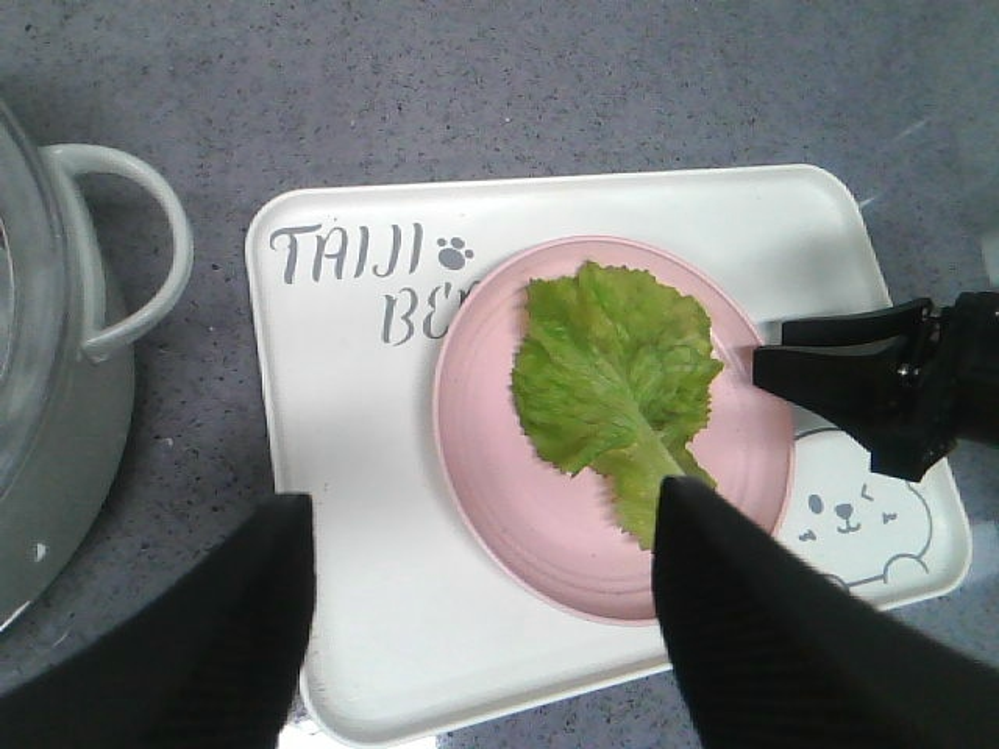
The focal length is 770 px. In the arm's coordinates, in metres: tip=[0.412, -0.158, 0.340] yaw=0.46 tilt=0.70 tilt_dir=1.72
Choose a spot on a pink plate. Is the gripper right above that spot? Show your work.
Pink plate: pixel (542, 521)
Going straight down, the gripper lands at: (329, 554)
Gap right in the image ≈ 0.104 m
Gap up in the image ≈ 0.016 m
Image right, in the arm's axes = (cos(yaw), sin(yaw)) = (cos(0.46), sin(0.46)) = (0.896, 0.444)
Image up, in the arm's axes = (-sin(yaw), cos(yaw)) = (-0.444, 0.896)
Move = gap right × image right + gap up × image up = 0.104 × (0.896, 0.444) + 0.016 × (-0.444, 0.896) = (0.086, 0.061) m
Target = tip + move = (0.412, -0.158) + (0.086, 0.061) = (0.498, -0.097) m
Length of the move = √(0.086² + 0.061²) = 0.105 m
Lined up (within 0.02 m)? 0.105 ≥ 0.02, so no
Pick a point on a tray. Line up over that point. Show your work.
Tray: pixel (428, 643)
Going straight down, the gripper lands at: (329, 554)
Gap right in the image ≈ 0.046 m
Gap up in the image ≈ -0.038 m
Image right, in the arm's axes = (cos(yaw), sin(yaw)) = (cos(0.46), sin(0.46)) = (0.896, 0.444)
Image up, in the arm's axes = (-sin(yaw), cos(yaw)) = (-0.444, 0.896)
Move = gap right × image right + gap up × image up = 0.046 × (0.896, 0.444) + (-0.038) × (-0.444, 0.896) = (0.058, -0.014) m
Target = tip + move = (0.412, -0.158) + (0.058, -0.014) = (0.470, -0.172) m
Length of the move = √(0.058² + (-0.014)²) = 0.060 m
Already lined up (within 0.02 m)? 0.060 ≥ 0.02, so no
